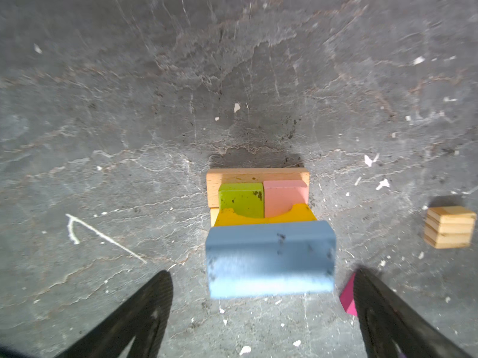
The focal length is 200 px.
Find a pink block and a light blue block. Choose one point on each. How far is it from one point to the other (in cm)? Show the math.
Pink block: at (285, 193), depth ~ 13.3 cm
Light blue block: at (267, 259), depth ~ 9.1 cm
Difference in the image plane ~ 2.7 cm
Depth difference = 13.3 - 9.1 = 4.2 cm
Total distance = sqrt(difference in the image plane**2 + depth difference**2) = sqrt(2.7**2 + 4.2**2) = 5.0 cm
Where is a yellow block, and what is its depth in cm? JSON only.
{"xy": [300, 213], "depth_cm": 12.0}
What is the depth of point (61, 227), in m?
0.160
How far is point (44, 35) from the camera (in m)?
0.131
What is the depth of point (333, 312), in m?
0.196
